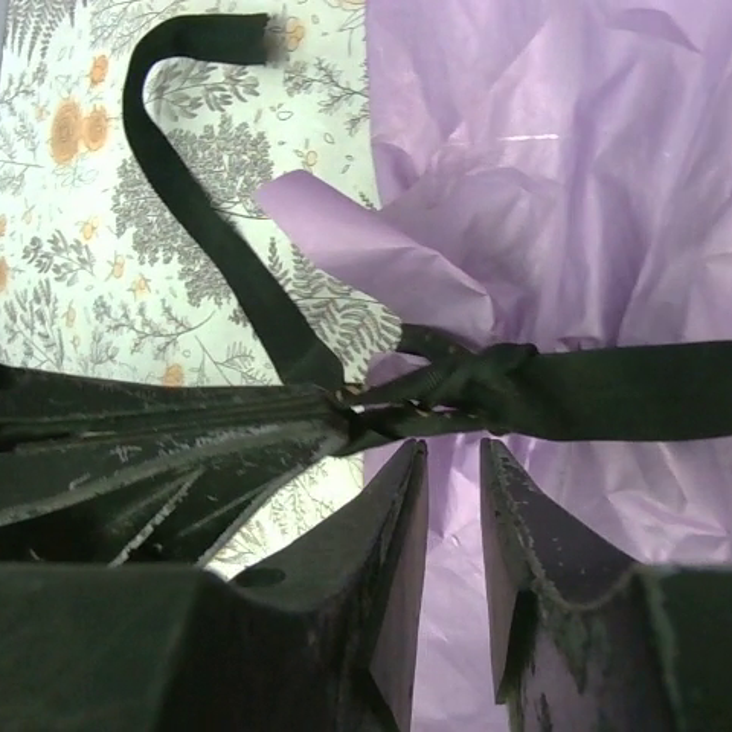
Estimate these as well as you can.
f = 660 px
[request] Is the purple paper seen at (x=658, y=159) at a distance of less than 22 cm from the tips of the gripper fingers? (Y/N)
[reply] Y
